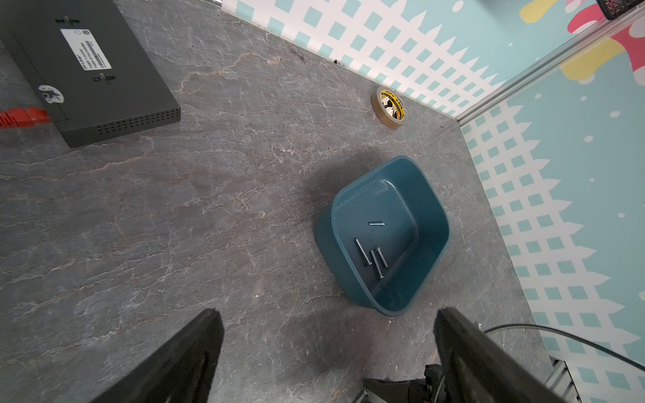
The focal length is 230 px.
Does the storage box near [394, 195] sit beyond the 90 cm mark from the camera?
no

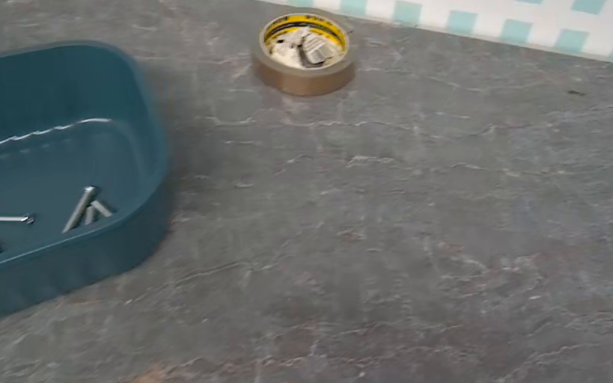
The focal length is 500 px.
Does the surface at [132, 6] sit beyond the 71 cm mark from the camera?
no

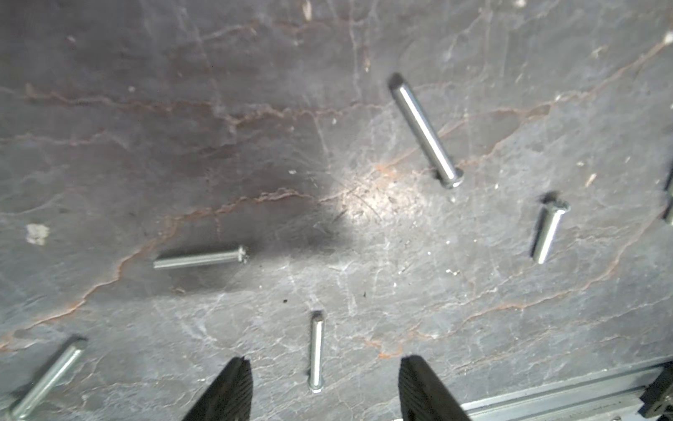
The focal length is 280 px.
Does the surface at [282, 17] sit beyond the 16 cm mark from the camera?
no

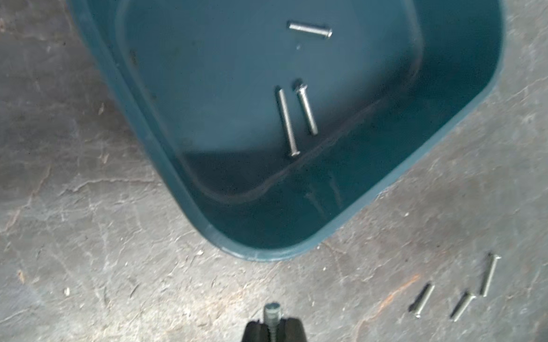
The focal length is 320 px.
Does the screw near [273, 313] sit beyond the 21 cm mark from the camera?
no

